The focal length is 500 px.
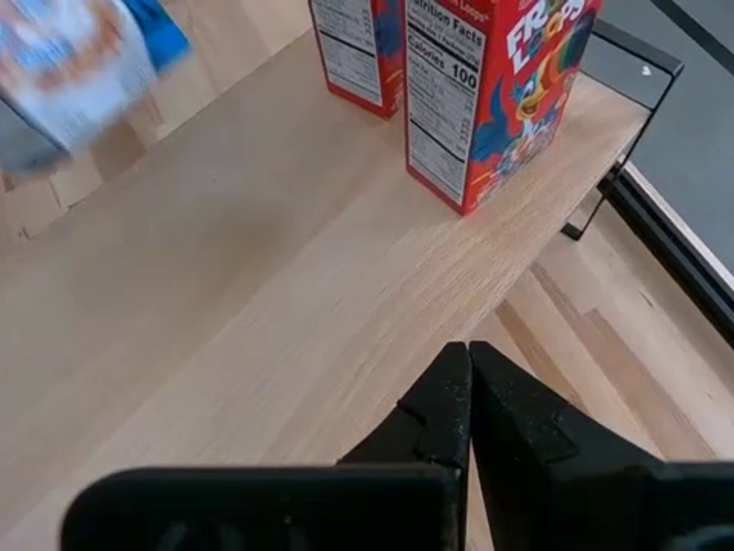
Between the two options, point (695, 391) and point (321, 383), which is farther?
point (695, 391)

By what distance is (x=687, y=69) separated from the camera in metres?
1.55

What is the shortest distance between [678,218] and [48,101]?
0.42 meters

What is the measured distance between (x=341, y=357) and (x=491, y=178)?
111 mm

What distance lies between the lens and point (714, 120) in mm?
1460

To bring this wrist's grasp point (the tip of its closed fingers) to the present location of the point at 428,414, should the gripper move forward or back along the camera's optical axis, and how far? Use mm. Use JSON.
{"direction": "back", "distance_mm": 36}

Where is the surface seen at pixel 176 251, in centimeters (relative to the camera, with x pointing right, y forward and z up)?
(-9.5, 26.4, 1.2)

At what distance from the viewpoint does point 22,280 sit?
26.6 centimetres

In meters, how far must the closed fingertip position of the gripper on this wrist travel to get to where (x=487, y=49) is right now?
0.10

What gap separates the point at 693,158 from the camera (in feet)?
4.62

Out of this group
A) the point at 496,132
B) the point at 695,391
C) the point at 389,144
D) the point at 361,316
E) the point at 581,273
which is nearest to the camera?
the point at 496,132

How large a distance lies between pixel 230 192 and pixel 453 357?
0.693 ft

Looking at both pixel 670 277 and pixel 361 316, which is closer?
pixel 361 316

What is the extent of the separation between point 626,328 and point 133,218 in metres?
0.34

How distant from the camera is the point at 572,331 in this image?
0.37 m

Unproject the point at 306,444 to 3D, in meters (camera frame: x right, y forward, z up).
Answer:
(-0.025, 0.220, -0.073)

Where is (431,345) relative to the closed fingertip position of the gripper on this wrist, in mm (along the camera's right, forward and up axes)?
(6, 120, -14)

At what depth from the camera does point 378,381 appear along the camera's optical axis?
0.743 feet

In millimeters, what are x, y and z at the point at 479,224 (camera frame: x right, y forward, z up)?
(57, 248, 26)

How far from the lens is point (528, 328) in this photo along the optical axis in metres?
0.37

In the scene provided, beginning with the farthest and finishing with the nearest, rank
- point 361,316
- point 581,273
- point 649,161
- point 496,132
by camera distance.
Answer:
point 649,161 → point 581,273 → point 361,316 → point 496,132

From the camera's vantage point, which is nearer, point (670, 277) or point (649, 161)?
point (670, 277)

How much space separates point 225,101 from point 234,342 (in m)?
0.15

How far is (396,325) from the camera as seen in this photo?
0.773 feet

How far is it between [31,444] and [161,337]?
6.7 cm

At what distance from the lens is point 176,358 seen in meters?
0.24

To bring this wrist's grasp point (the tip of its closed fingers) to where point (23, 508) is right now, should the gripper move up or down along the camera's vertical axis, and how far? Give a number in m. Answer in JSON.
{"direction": "down", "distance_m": 0.077}
